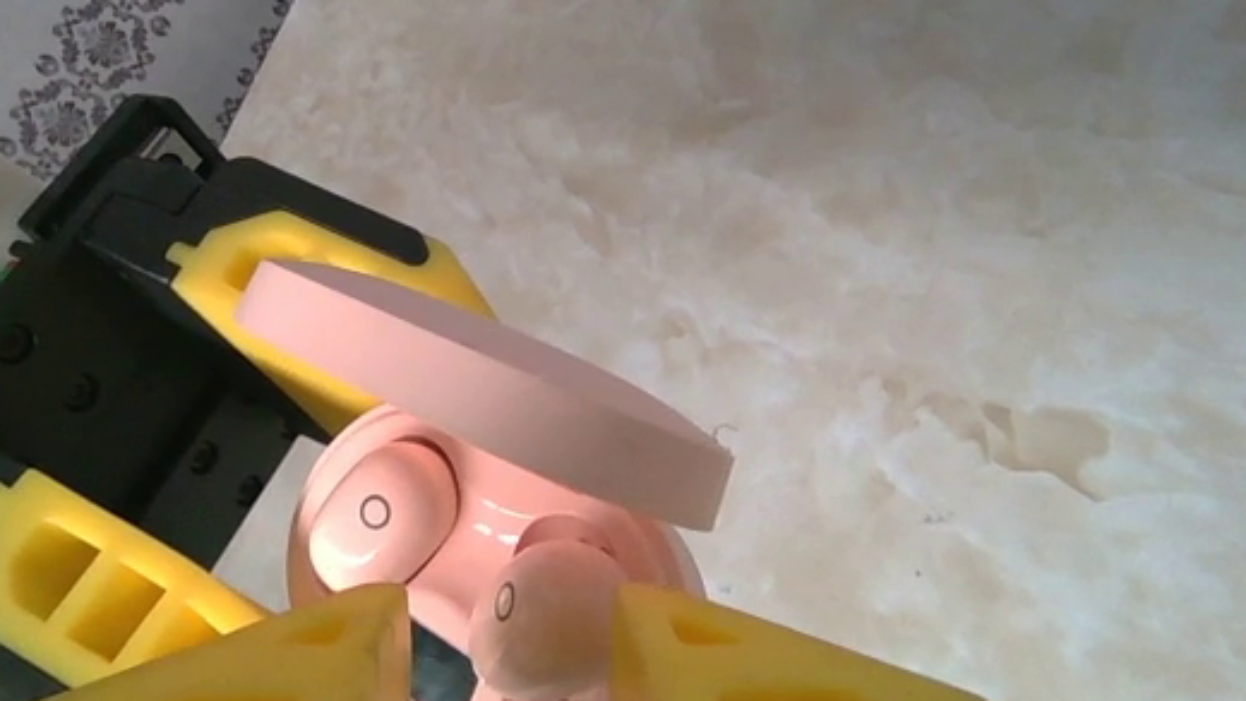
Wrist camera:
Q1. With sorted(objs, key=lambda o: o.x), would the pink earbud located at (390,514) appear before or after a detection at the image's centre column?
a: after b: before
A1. b

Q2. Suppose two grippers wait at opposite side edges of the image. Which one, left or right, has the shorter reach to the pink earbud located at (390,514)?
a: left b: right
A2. a

